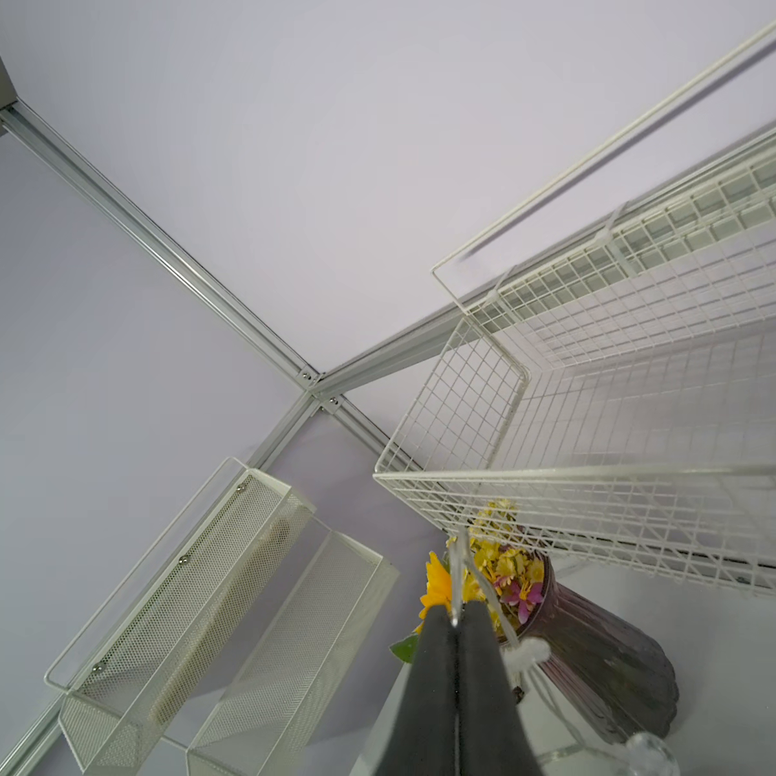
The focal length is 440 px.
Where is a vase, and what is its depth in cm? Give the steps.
Location: (608, 667)
Edge pixels: (559, 689), (631, 624)
Span in the image = √((631 − 559)² + (689 − 624)²) = 97 px
True span ≈ 9.1 cm
Depth = focal length × true span ÷ span in the image = 440 × 9.1 ÷ 97 = 41.3 cm
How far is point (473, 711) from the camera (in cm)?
6.6
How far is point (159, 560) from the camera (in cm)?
62.4
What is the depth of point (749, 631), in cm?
42.4
